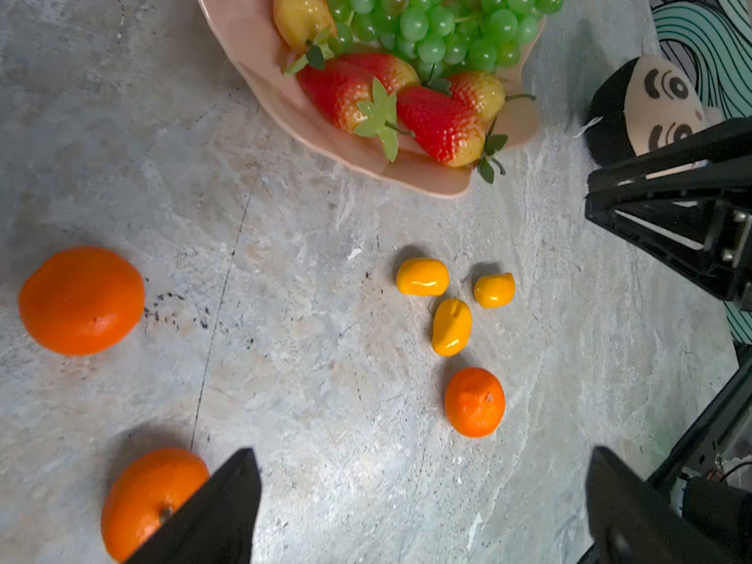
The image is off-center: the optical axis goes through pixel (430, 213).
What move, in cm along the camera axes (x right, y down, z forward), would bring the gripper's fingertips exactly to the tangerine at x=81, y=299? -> -14.0, -2.2, 7.6
